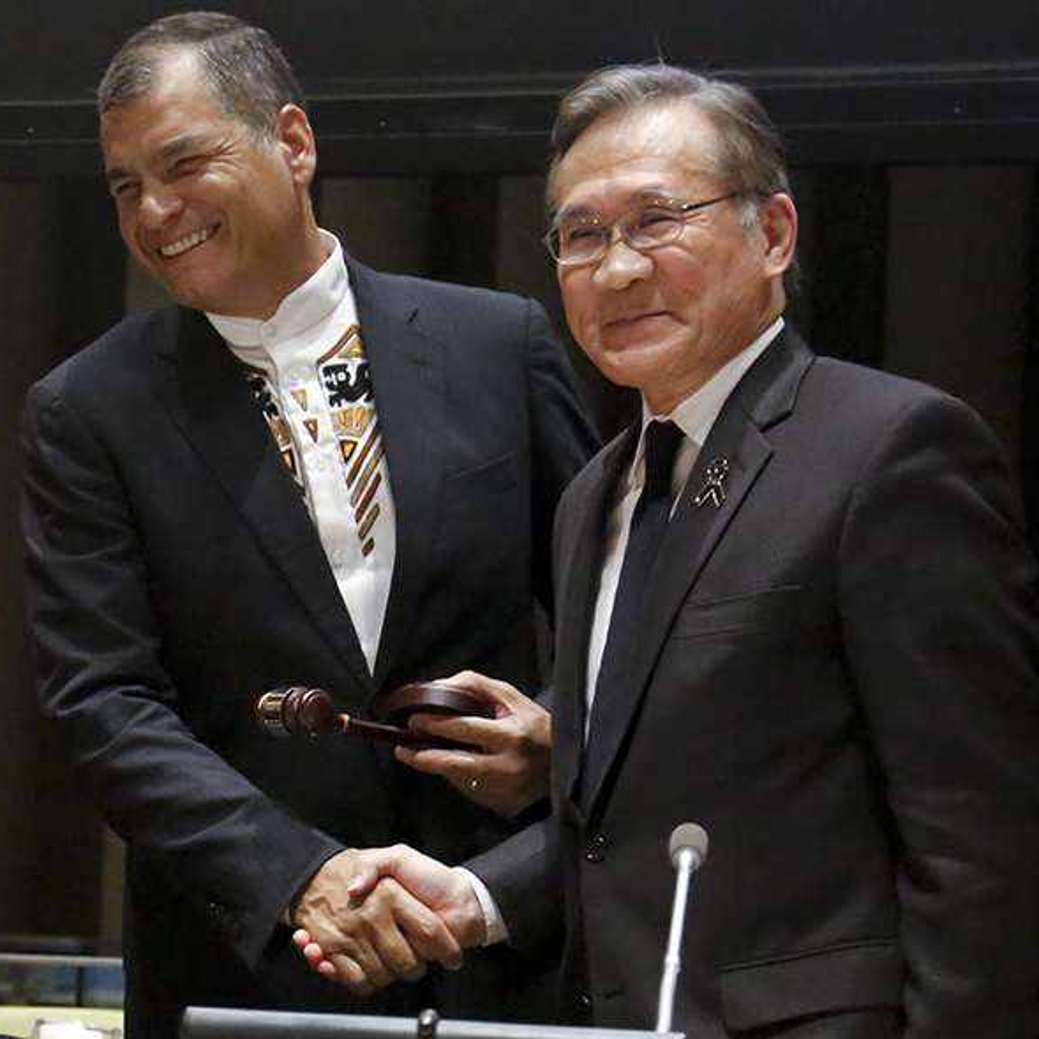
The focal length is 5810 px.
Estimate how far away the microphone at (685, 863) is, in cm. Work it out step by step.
Opposite edges: (697, 824), (656, 1031)
Real size across the view ≈ 13.1 cm
Size in pixels = √((697 - 656)² + (1031 - 824)²) = 211 px
Distance from the camera = focal length × real size / size in pixels = 5810 × 13.1 / 211 = 360.7 cm
